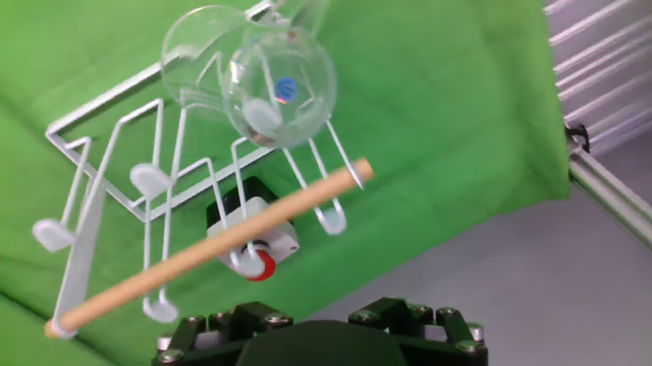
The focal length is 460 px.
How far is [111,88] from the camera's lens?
45.7 centimetres

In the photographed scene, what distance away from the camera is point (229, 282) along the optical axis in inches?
23.16

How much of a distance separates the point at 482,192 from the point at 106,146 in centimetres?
46.3

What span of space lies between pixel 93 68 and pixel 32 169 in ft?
0.408

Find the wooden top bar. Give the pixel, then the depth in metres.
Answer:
(204, 249), 0.351 metres

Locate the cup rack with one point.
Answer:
(151,181)

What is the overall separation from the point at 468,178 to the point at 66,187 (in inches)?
18.73

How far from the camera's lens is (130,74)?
0.457m

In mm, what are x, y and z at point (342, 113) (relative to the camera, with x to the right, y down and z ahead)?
(16, -76, 531)

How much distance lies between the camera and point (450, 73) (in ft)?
1.766

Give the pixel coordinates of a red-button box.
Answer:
(255, 244)

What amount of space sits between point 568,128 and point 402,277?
299 mm

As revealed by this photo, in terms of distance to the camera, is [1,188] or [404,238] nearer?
[1,188]

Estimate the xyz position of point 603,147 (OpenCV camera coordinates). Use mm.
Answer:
(395, -45, 665)

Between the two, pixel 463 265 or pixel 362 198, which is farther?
pixel 463 265

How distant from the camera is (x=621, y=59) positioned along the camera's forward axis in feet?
1.960

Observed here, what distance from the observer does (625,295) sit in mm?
638

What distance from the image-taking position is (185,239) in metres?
0.541

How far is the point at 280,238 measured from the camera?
1.449 feet

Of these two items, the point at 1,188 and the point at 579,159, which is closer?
the point at 1,188
